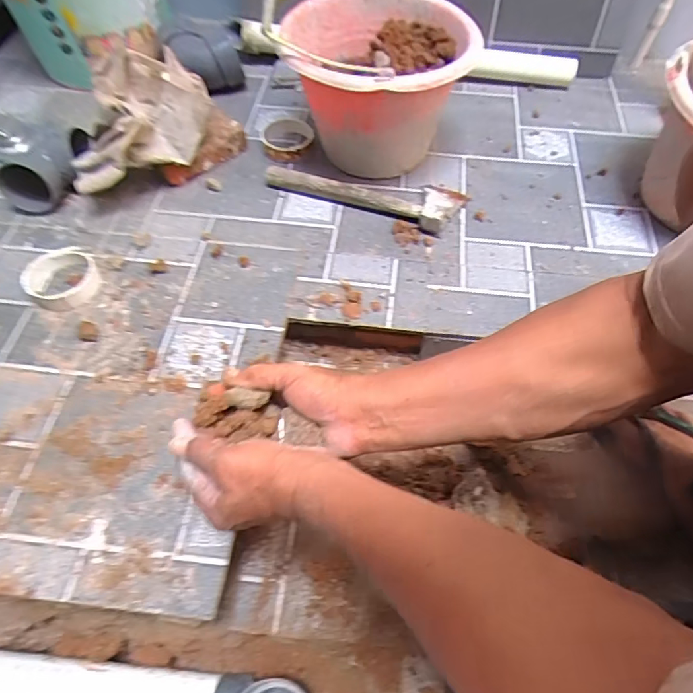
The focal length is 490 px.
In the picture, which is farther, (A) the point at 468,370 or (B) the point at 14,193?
(B) the point at 14,193

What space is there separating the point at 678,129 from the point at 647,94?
1.108 ft

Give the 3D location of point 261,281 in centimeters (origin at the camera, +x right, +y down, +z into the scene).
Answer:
(-12.2, -9.3, 71.0)

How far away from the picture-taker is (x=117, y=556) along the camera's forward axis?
0.527 m

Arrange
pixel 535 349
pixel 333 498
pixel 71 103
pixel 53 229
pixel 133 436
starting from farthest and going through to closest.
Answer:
pixel 71 103 → pixel 53 229 → pixel 133 436 → pixel 535 349 → pixel 333 498

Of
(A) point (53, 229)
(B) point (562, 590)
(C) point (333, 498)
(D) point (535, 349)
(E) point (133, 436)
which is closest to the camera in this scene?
(B) point (562, 590)

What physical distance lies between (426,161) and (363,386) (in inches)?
22.41

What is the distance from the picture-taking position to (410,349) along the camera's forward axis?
2.434 feet

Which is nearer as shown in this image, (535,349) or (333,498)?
(333,498)

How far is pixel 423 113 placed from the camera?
741 mm

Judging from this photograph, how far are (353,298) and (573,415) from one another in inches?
14.92

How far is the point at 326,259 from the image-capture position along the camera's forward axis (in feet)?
2.405

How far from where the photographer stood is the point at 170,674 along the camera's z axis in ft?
1.873

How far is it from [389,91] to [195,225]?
35.5 cm

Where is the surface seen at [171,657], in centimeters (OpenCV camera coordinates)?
(-21.9, 39.2, 62.0)

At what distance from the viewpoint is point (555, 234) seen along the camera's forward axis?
768mm

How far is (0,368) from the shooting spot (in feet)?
2.141

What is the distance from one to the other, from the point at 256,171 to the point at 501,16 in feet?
2.137

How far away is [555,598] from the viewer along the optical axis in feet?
0.787

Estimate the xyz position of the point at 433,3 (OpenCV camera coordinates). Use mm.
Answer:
(144, -565, 801)

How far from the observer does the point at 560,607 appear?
0.233 meters

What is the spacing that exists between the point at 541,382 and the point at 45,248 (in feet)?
2.437

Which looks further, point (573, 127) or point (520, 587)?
point (573, 127)
